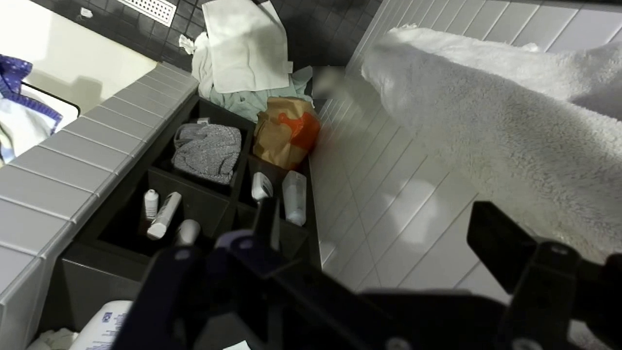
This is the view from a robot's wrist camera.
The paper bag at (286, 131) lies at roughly 1.11 meters from the camera.
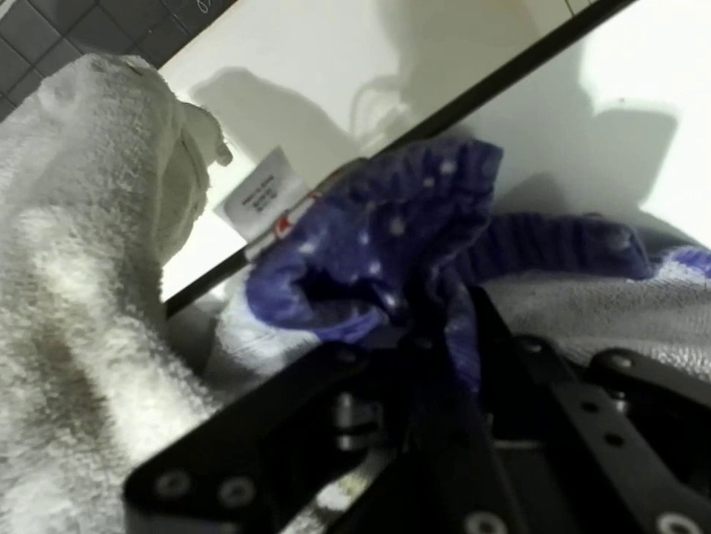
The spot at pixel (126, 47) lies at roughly 0.62 meters from the camera.
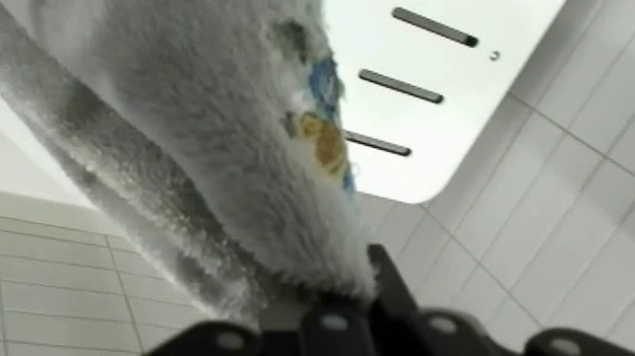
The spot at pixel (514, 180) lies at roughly 1.16 meters from the camera.
